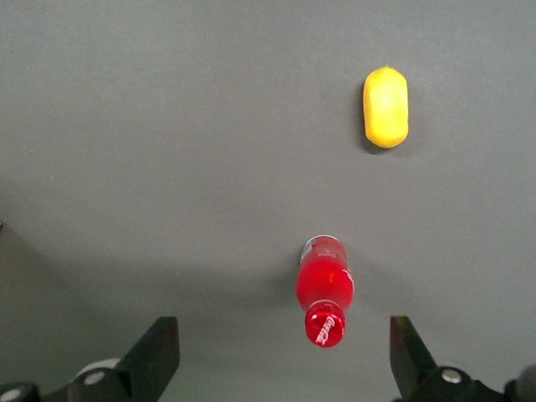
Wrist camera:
Q: If you covered the left half of this photo with your hand, would most of the lemon still be visible?
A: yes
Q: To set a sponge in the opposite half of the image from the lemon, should the robot put it in the right or left half?
A: left
